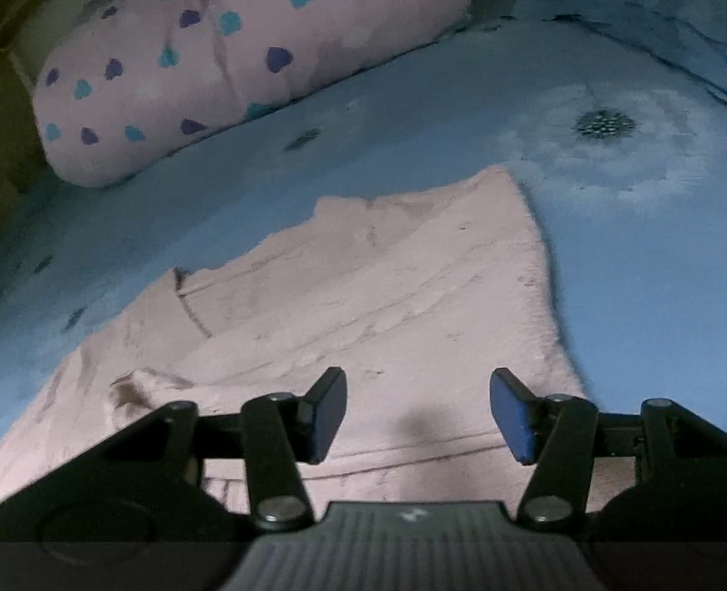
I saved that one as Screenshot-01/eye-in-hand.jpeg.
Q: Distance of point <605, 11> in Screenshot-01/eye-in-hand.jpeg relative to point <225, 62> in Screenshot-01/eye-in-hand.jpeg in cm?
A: 54.7
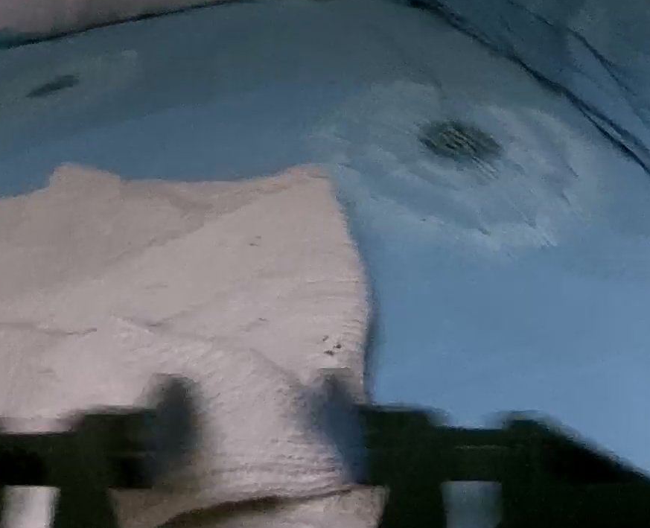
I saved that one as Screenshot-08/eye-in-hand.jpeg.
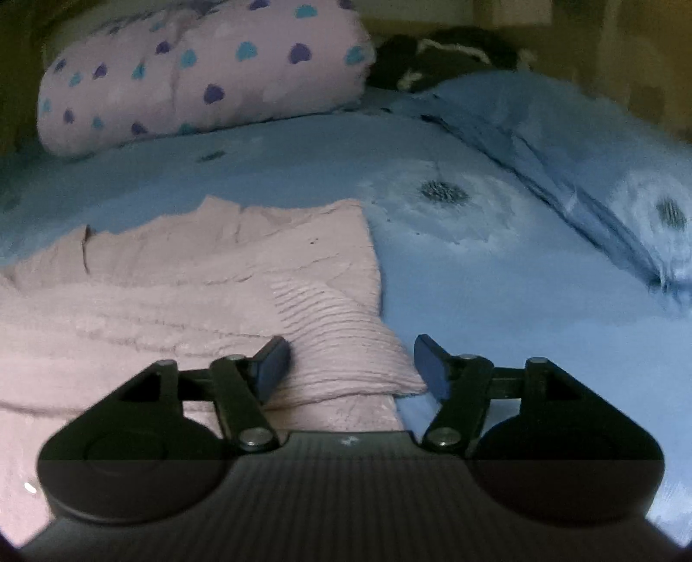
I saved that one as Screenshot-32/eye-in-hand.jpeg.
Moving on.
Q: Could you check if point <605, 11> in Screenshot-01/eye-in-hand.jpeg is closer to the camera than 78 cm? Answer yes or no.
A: yes
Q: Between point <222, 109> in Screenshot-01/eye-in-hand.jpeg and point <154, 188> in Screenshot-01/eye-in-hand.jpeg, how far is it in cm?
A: 17.2
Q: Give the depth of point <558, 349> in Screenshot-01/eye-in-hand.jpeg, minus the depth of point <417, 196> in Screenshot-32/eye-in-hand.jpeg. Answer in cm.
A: -11.8
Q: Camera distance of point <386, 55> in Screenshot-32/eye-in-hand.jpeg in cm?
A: 90.4
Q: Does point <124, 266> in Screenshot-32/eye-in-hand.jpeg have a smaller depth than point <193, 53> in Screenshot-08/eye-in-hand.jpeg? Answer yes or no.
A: yes
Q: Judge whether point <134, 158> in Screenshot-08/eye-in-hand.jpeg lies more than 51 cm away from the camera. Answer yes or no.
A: no
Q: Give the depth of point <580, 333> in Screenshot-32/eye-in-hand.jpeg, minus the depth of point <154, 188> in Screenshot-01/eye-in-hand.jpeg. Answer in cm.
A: -52.4
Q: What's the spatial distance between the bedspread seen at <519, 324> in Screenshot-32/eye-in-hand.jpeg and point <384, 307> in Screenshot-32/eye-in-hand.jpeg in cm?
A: 8.6
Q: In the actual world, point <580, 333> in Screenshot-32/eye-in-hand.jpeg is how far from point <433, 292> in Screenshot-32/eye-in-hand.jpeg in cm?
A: 10.4
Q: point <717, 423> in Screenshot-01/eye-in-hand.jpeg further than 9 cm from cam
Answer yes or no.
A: yes
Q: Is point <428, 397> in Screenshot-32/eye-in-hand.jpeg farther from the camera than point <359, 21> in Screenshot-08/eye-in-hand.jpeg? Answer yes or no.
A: no
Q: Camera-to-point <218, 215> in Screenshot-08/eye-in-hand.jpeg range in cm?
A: 25.6
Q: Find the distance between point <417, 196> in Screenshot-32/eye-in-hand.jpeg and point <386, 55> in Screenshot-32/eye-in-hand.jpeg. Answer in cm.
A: 87.6
